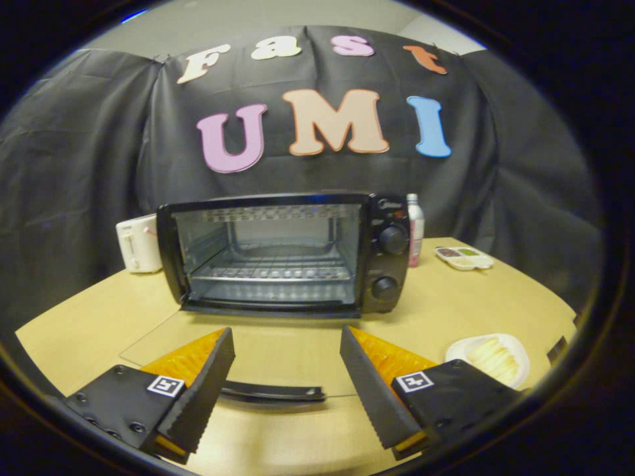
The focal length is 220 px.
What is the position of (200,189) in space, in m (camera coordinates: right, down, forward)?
(-0.469, -0.234, 0.769)

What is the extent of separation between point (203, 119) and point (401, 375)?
1024 mm

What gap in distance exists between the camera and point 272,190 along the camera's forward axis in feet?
2.515

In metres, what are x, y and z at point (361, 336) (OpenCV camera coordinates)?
(0.031, 0.074, 0.128)

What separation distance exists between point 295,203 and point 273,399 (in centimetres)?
25.3

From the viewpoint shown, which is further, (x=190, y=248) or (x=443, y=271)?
(x=443, y=271)

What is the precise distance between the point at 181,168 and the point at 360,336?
95.2 centimetres

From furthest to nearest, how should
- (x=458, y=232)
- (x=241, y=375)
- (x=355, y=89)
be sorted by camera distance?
(x=458, y=232), (x=355, y=89), (x=241, y=375)

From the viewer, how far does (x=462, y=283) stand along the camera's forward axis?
421 mm

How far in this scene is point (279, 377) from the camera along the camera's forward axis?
0.195 metres

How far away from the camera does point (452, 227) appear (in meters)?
0.819

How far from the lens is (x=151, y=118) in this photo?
66.5 cm

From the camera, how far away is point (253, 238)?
0.492 m

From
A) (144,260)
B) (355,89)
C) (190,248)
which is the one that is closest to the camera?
(190,248)

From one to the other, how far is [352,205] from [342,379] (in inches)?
9.55

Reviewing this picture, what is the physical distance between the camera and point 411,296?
0.389m

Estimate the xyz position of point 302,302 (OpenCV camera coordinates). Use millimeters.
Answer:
(-20, 109, 306)

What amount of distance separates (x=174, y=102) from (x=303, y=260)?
103.4 centimetres

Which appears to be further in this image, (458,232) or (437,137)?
(458,232)

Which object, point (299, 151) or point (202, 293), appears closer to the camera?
point (202, 293)

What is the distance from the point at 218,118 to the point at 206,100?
157 millimetres

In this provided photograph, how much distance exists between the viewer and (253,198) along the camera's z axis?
0.256m

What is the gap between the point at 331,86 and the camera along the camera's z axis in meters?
0.651
